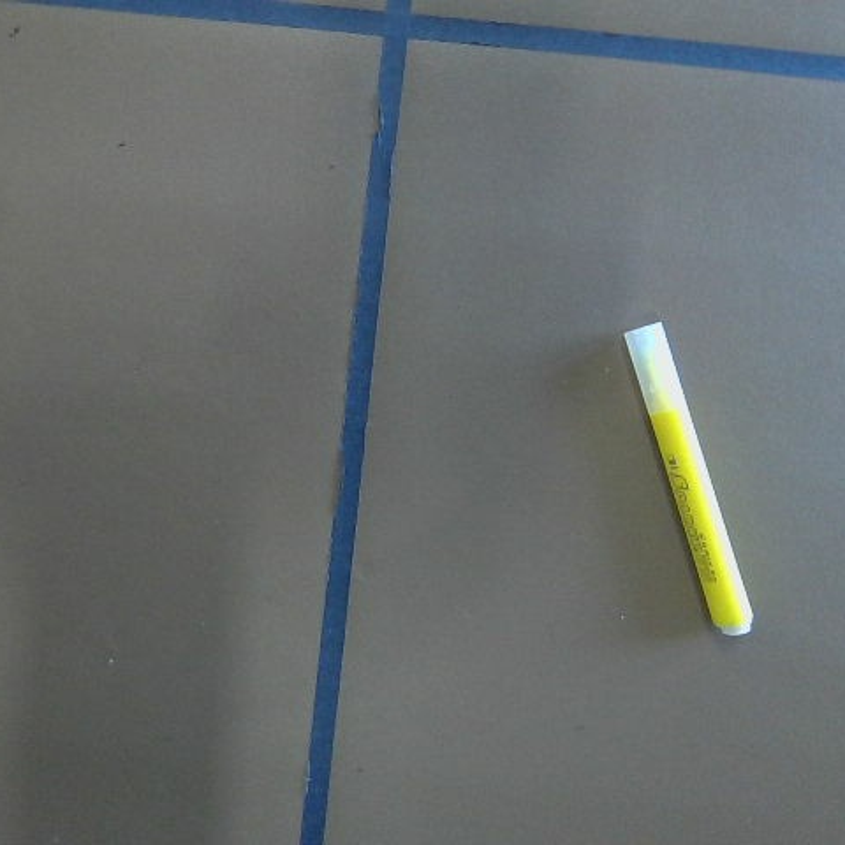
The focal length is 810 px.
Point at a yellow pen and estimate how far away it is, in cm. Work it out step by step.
Location: (690, 484)
Edges: (642, 327), (737, 635)
Size in pixels = √((737 - 642)² + (635 - 327)²) = 322 px
Actual size ≈ 13.1 cm
Distance = focal length · actual size / size in pixels = 810 · 13.1 / 322 = 33.0 cm
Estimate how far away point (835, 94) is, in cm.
33.5
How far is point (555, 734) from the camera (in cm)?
34.3
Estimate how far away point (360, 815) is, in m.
0.34
